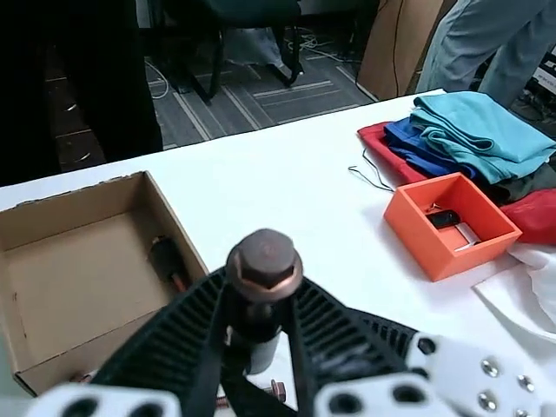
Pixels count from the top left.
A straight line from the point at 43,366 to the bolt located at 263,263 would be 26.5 centimetres long.
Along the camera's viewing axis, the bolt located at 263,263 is 11.5 centimetres out.
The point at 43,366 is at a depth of 29.1 centimetres.
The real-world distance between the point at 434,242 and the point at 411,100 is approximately 35.8 centimetres.
